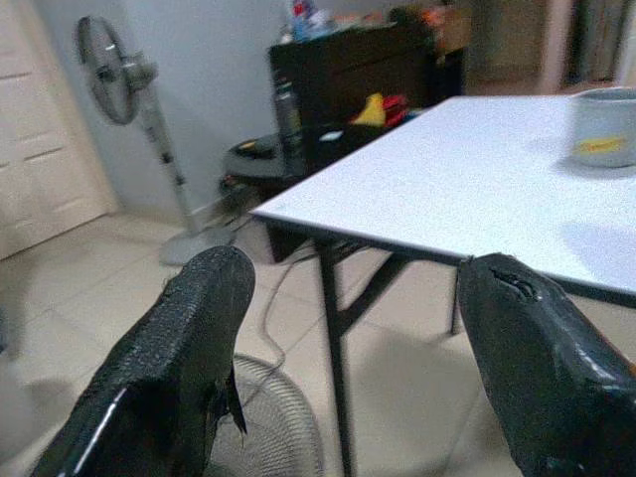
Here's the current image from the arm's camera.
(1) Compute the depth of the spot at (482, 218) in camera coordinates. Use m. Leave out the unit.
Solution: 0.426
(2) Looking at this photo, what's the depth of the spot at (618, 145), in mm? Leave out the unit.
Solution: 475
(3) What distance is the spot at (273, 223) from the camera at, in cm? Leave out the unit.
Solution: 50.3
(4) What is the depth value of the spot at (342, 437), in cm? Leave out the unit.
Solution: 74.7
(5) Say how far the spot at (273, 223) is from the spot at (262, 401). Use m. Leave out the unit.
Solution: 0.326
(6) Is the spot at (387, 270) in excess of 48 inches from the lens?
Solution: no
